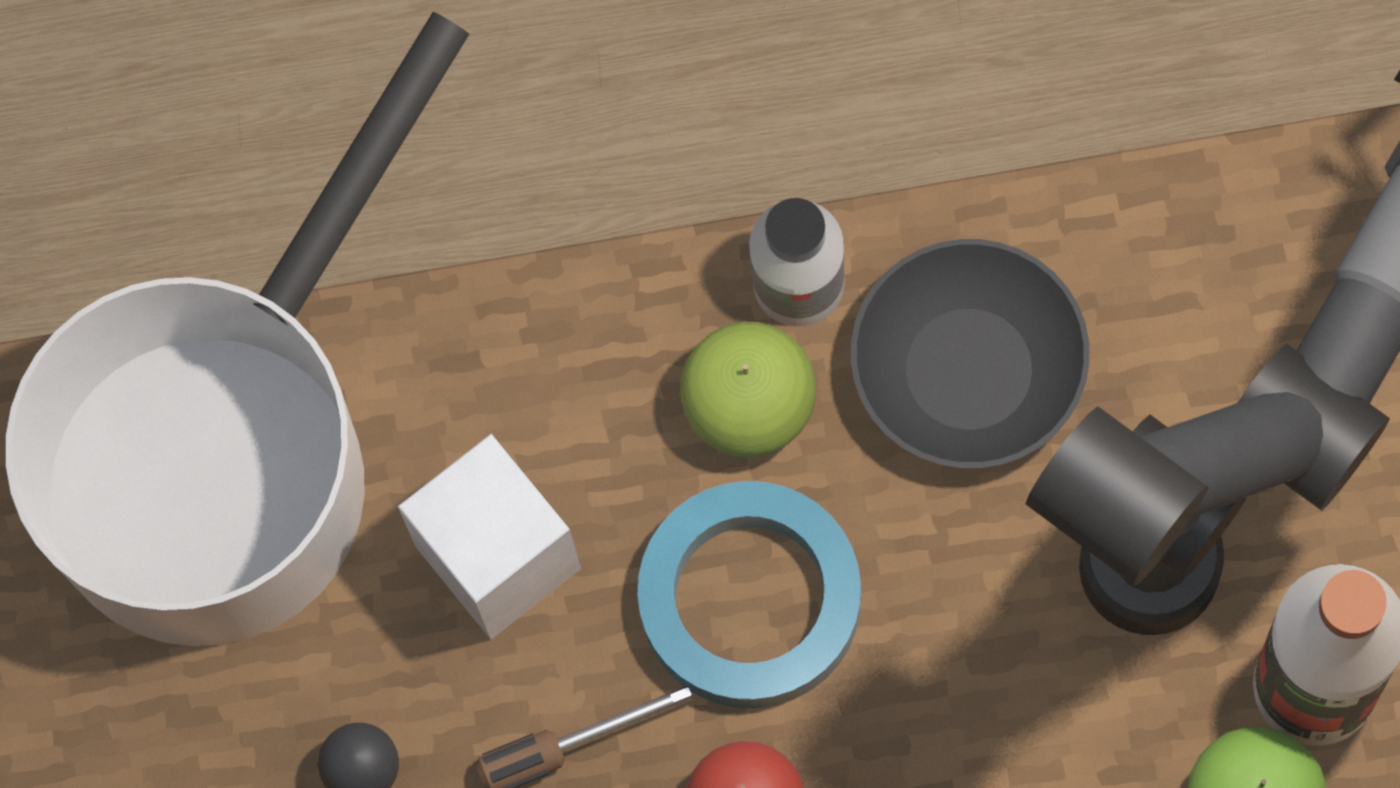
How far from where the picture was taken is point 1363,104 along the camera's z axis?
3009 mm

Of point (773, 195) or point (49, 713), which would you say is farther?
point (773, 195)

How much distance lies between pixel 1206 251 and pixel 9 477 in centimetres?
62.3

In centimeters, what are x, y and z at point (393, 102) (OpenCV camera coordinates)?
(-15.3, -14.5, 217.7)

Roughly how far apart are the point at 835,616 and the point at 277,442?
0.304 metres

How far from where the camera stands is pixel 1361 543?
221.6cm

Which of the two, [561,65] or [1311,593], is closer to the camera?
[1311,593]

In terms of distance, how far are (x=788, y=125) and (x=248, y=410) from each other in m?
0.845

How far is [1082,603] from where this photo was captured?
221.3 cm

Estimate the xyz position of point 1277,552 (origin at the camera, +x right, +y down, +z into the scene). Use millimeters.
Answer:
(293, 80, 2216)

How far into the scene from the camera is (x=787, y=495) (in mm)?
2210

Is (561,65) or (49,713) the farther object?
(561,65)

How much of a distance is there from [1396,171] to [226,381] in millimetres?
615

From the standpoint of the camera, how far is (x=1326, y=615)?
6.607ft

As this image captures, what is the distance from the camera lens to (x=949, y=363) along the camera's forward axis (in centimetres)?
224.6

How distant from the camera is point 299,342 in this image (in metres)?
2.197

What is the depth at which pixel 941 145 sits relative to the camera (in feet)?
9.886

